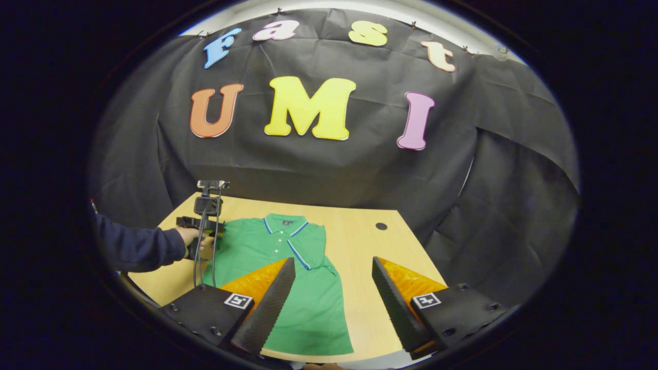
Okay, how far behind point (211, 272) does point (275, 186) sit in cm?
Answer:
Measured from the camera, point (275, 186) sits behind point (211, 272) by 42.6cm.
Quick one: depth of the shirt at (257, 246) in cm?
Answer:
Relative to the camera, the shirt at (257, 246) sits at a depth of 48.8cm.
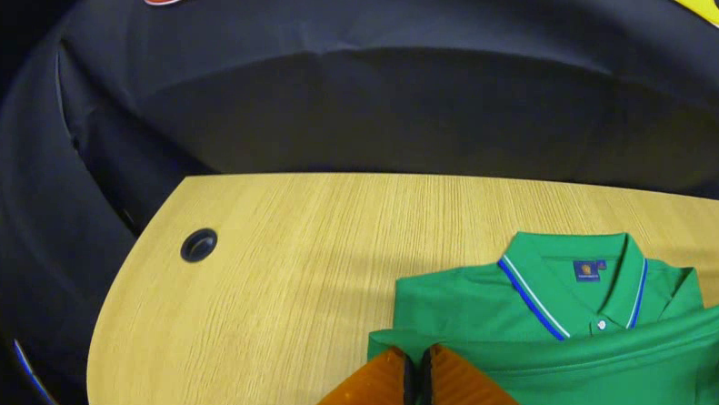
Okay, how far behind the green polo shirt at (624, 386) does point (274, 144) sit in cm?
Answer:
Measured from the camera, point (274, 144) sits behind the green polo shirt at (624, 386) by 26.5cm.
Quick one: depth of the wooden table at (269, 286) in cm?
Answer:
Relative to the camera, the wooden table at (269, 286) sits at a depth of 26.2cm.
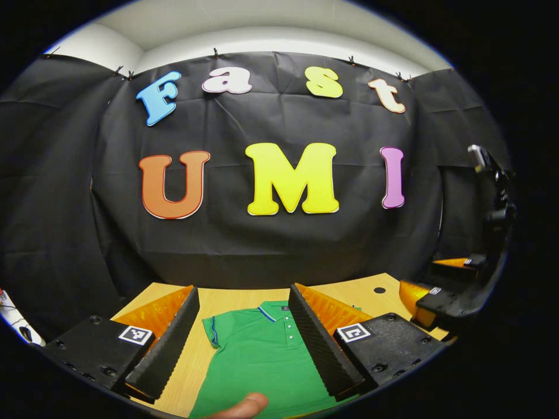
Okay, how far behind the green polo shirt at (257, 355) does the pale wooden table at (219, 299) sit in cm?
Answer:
Measured from the camera, the pale wooden table at (219, 299) sits behind the green polo shirt at (257, 355) by 28.0cm.
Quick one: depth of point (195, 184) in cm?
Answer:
Relative to the camera, point (195, 184) sits at a depth of 64.8cm.
